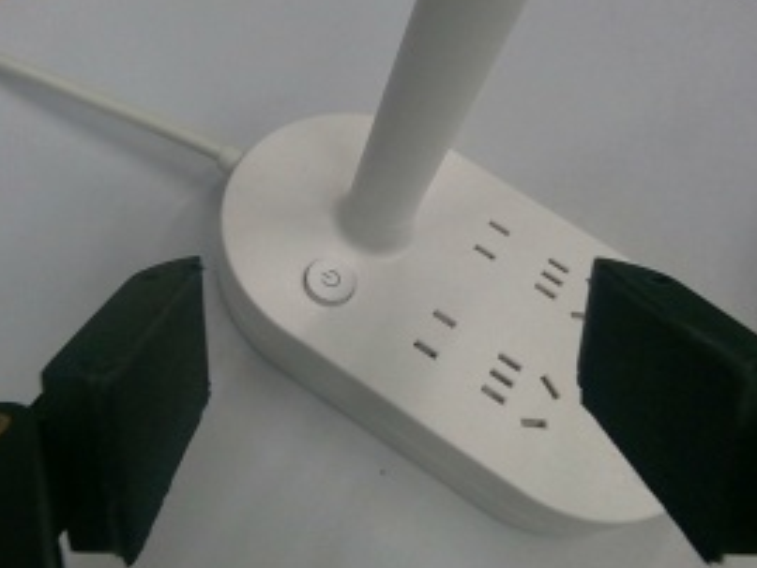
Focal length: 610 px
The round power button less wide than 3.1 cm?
Yes.
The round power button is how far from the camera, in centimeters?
Around 18.9 cm.
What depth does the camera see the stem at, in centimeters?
About 14.7 cm from the camera.
